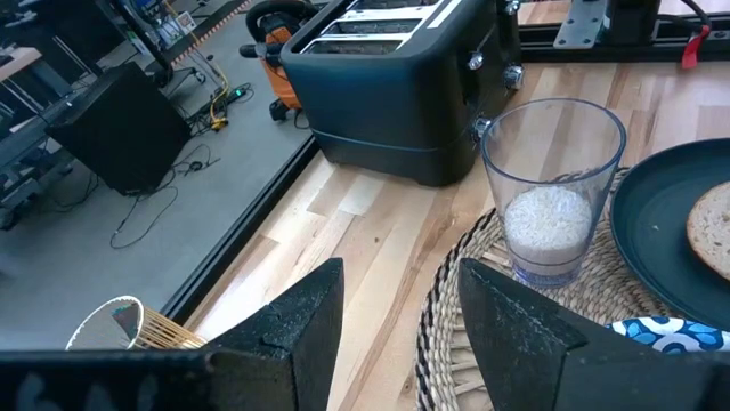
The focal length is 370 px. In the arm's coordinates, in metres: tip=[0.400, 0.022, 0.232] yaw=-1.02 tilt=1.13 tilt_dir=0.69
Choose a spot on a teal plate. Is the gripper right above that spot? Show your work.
Teal plate: pixel (665, 184)
Spot straight below the gripper: below the image
Offset right in the image ≈ 0.211 m
Offset up in the image ≈ 0.184 m
Image right, in the arm's axes = (cos(yaw), sin(yaw)) = (cos(-1.02), sin(-1.02)) = (0.523, -0.852)
Image up, in the arm's axes = (-sin(yaw), cos(yaw)) = (0.852, 0.523)
Move = offset right · image right + offset up · image up = 0.211 · (0.523, -0.852) + 0.184 · (0.852, 0.523) = (0.267, -0.084) m
Goal = tip + move = (0.400, 0.022) + (0.267, -0.084) = (0.667, -0.062) m
Distance to move = √(0.267² + (-0.084)²) = 0.280 m
Lined up (within 0.02 m)? 0.280 ≥ 0.02, so no
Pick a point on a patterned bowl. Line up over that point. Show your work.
Patterned bowl: pixel (675, 336)
Spot straight below the gripper: below the image
Offset right in the image ≈ 0.141 m
Offset up in the image ≈ 0.040 m
Image right, in the arm's axes = (cos(yaw), sin(yaw)) = (cos(-1.02), sin(-1.02)) = (0.523, -0.852)
Image up, in the arm's axes = (-sin(yaw), cos(yaw)) = (0.852, 0.523)
Move = offset right · image right + offset up · image up = 0.141 · (0.523, -0.852) + 0.040 · (0.852, 0.523) = (0.108, -0.099) m
Goal = tip + move = (0.400, 0.022) + (0.108, -0.099) = (0.508, -0.077) m
Distance to move = √(0.108² + (-0.099)²) = 0.147 m
Lined up already (within 0.02 m)? 0.147 ≥ 0.02, so no
